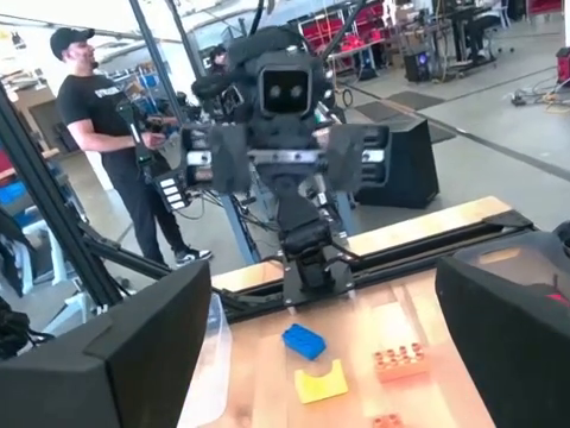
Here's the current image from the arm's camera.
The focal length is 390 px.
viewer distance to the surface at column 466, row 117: 411 cm
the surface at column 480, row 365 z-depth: 9 cm
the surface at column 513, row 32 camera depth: 573 cm
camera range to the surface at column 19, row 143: 57 cm
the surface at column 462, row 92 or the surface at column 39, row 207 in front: the surface at column 39, row 207
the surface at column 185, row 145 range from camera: 34 cm
